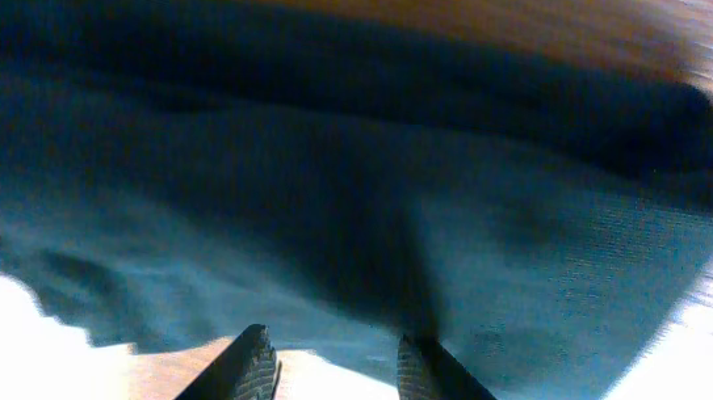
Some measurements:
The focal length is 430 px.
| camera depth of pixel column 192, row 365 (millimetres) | 187 |
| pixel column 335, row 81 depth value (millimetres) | 106 |
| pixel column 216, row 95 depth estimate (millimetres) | 111 |
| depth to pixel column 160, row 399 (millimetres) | 208 |
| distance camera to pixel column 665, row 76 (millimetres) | 100 |
